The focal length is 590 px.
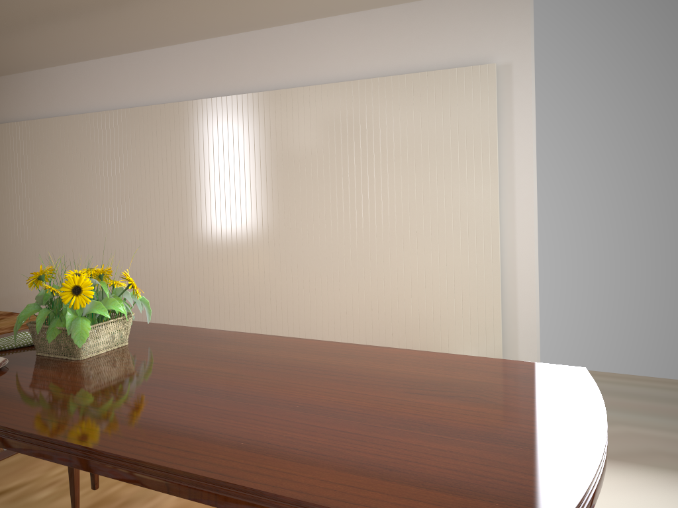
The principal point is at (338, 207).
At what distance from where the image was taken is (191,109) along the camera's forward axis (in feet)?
16.0

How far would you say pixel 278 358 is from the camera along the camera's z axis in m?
1.43

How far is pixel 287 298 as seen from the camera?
178 inches

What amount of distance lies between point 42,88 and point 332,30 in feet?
10.7

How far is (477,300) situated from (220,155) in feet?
7.63

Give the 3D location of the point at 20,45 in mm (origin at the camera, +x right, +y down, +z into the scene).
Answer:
(-2668, -1351, 4897)

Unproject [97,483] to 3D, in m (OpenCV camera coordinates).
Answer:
(-0.80, 0.91, 1.93)

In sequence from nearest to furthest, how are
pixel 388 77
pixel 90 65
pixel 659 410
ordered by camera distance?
1. pixel 659 410
2. pixel 388 77
3. pixel 90 65

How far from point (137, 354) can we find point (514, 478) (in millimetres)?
1035

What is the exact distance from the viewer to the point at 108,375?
52.8 inches

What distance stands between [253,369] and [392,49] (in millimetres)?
3194

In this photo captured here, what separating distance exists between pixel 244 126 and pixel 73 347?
3307mm

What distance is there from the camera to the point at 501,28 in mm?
3780

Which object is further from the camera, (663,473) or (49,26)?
(49,26)

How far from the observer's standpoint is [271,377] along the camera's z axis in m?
1.29

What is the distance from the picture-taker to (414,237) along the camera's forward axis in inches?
159

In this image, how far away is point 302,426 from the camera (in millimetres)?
1019

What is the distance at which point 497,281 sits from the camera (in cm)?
379

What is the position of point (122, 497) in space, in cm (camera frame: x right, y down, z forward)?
(-84, 113, 228)

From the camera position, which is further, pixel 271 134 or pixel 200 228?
pixel 200 228

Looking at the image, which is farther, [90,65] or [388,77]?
[90,65]

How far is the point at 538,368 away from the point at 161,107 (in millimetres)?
4383

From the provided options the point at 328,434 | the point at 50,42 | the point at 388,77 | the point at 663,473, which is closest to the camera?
the point at 328,434
